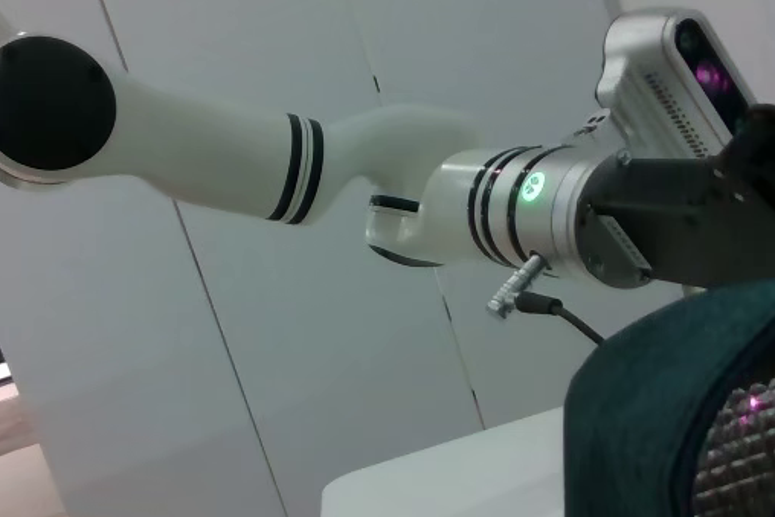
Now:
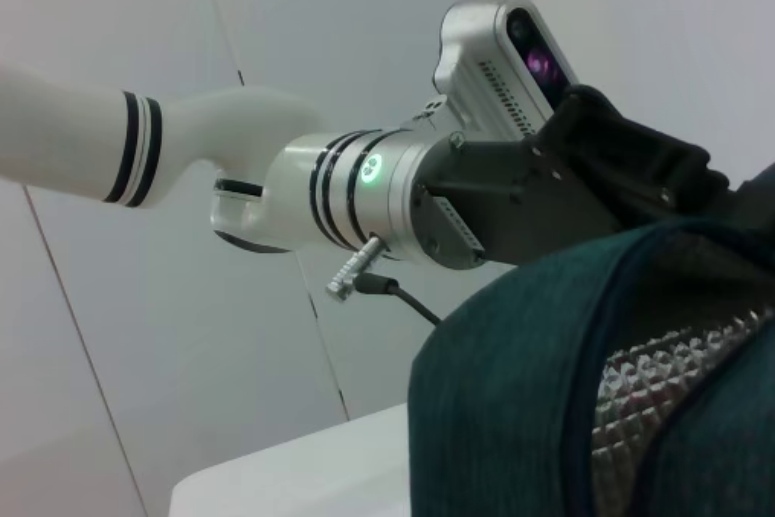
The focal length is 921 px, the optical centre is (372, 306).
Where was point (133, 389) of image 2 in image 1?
[272, 390]
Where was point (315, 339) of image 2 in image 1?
[448, 343]
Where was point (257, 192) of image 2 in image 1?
[412, 208]
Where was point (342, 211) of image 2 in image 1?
[501, 228]
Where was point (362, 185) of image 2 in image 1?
[523, 203]
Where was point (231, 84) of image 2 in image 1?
[373, 94]
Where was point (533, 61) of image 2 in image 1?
[702, 72]
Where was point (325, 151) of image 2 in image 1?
[484, 169]
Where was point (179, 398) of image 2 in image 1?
[315, 400]
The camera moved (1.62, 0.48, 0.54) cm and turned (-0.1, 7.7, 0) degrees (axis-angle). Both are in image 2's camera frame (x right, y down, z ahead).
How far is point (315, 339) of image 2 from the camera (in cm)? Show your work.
Match in image 1: (448, 343)
Lens distortion: small
Corrected for the turn = (448, 343) rotated by (0.1, -7.7, 0) degrees = (324, 341)
Parallax in x = 324 - 315 = 9 px, too small to triangulate
Estimated depth ≈ 152.2 cm
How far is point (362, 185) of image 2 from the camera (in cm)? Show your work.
Match in image 1: (523, 203)
Lens distortion: small
Corrected for the turn = (523, 203) rotated by (0.1, -7.7, 0) degrees = (398, 203)
Parallax in x = 398 - 362 = 36 px
Pixels from centre = 398 - 372 = 26 px
Depth = (focal length · move right - pixels from centre · move ahead) / parallax = (921 · 1.62 - 26 · 0.54) / 36 = (1492.02 - 14.04) / 36 = 1477.98 / 36 = 41.1 cm
